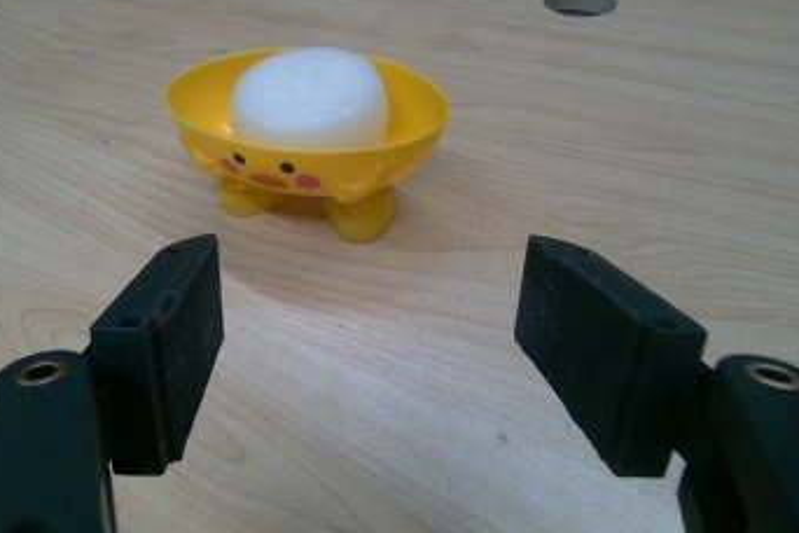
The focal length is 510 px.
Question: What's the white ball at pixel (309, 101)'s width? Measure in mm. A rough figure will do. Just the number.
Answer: 61

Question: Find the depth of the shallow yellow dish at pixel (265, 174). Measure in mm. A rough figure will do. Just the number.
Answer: 203

